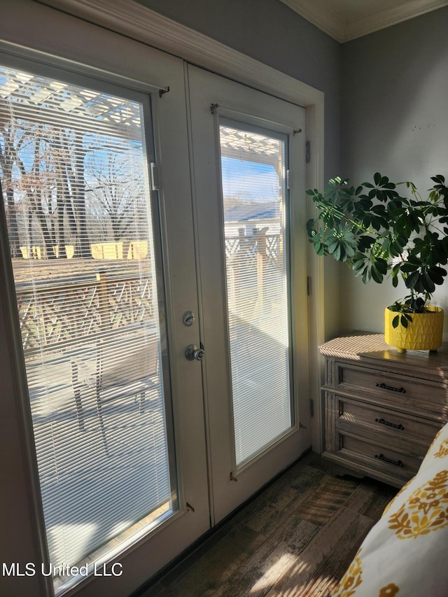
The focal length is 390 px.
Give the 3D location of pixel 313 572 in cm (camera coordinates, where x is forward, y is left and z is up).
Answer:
(157, -36, -110)

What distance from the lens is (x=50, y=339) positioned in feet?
3.89

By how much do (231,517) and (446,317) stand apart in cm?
150

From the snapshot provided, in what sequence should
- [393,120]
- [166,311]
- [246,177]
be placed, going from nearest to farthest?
[166,311], [246,177], [393,120]

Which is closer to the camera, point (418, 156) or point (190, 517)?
point (190, 517)

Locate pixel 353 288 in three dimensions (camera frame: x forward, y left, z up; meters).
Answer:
(2.39, -0.79, 0.06)

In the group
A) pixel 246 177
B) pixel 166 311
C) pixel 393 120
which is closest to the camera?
pixel 166 311

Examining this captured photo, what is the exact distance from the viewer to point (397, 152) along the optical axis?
7.00 feet

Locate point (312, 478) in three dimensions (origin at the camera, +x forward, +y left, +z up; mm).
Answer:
(2170, -495, -1005)

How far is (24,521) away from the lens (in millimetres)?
1133

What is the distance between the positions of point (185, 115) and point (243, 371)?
3.79ft

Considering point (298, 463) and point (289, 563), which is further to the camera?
point (298, 463)

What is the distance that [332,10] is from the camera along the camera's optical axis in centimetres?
203

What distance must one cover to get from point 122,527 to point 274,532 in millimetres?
741

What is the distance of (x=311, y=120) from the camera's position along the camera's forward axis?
2127 millimetres

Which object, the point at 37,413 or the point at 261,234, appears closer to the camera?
the point at 37,413

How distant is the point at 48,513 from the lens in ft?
3.96

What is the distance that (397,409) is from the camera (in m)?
1.92

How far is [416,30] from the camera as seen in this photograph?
1995 mm

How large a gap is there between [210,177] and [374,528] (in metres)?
1.34

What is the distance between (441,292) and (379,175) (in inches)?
27.6

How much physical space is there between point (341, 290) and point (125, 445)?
63.5 inches

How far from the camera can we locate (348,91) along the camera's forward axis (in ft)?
7.45
